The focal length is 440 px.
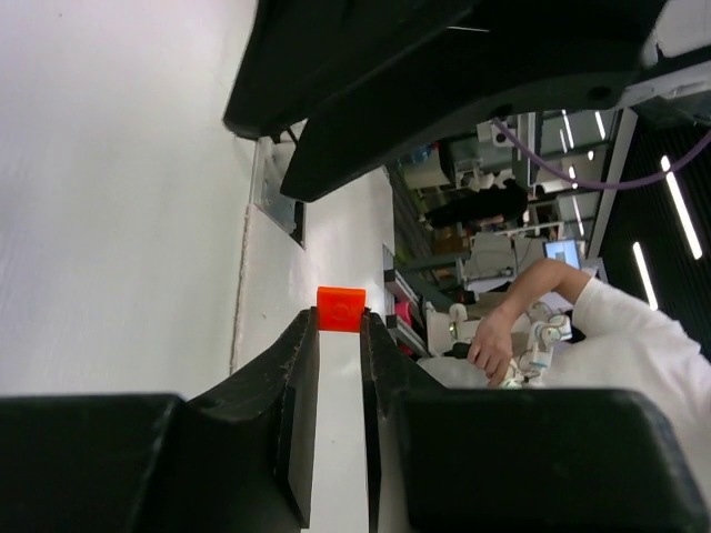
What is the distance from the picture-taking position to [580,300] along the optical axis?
3.208ft

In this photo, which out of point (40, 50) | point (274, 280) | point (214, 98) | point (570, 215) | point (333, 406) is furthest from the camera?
point (570, 215)

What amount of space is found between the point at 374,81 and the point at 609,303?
39.42 inches

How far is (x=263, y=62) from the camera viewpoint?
10.8 centimetres

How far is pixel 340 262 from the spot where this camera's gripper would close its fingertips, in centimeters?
58.3

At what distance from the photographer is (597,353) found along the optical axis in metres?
0.958

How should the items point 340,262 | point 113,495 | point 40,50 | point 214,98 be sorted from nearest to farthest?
point 113,495, point 40,50, point 214,98, point 340,262

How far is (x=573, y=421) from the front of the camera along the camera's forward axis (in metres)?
0.033

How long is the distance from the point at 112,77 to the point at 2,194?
0.139m

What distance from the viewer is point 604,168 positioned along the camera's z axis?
5.123 m

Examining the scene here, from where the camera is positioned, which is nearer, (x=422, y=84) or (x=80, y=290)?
(x=422, y=84)

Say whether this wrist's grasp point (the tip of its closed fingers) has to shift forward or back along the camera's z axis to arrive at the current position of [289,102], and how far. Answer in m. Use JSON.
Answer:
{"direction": "back", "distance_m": 0.042}

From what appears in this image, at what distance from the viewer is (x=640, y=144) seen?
15.212ft

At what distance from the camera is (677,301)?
3.730 metres

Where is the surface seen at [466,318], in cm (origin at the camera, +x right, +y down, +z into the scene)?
(29.1, 14.0, 119.2)

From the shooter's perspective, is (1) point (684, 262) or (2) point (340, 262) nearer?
(2) point (340, 262)

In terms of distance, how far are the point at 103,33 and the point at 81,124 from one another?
0.086 meters

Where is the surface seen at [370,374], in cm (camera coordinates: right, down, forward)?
(0.2, 2.3, 9.1)

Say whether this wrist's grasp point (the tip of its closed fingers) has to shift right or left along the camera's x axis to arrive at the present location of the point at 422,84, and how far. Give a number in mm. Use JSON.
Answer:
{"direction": "right", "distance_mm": 27}

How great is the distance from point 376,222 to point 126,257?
69.9cm

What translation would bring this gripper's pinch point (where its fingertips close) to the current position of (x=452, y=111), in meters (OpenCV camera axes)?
(0.037, -0.068, -0.010)

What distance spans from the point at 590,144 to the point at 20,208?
5985 mm

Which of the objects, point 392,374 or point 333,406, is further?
point 333,406

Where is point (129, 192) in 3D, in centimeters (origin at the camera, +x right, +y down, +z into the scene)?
(-17.8, -5.7, 33.3)

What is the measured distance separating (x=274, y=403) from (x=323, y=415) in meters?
0.542

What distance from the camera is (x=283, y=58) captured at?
10.7 cm

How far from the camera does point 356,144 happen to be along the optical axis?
144 mm
